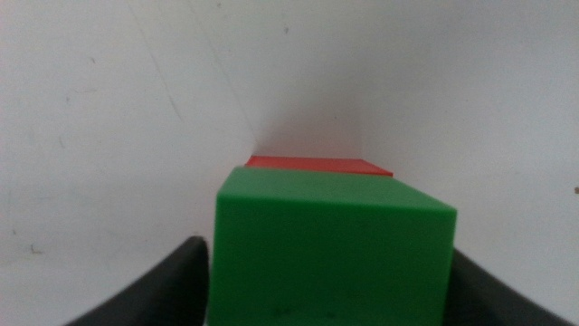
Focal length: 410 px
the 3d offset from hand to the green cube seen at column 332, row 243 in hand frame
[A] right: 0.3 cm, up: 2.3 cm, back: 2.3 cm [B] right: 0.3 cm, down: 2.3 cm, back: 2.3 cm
A
